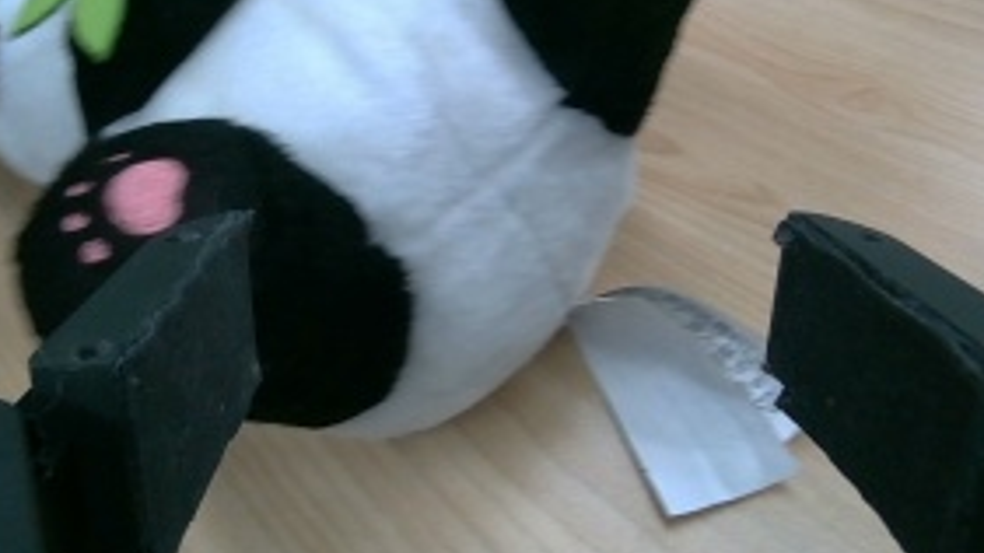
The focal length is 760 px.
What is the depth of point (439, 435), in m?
0.211
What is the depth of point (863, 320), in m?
0.082
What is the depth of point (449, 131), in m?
0.156
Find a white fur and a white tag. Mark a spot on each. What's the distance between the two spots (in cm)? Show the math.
White fur: pixel (365, 57), depth: about 15.5 cm
White tag: pixel (684, 383), depth: about 21.0 cm
Gap in the image plane: about 11.4 cm
Depth gap = 21.0 - 15.5 = 5.5 cm
Total distance = sqrt(gap in the image plane^2 + depth gap^2) = sqrt(11.4^2 + 5.5^2) = 12.7 cm
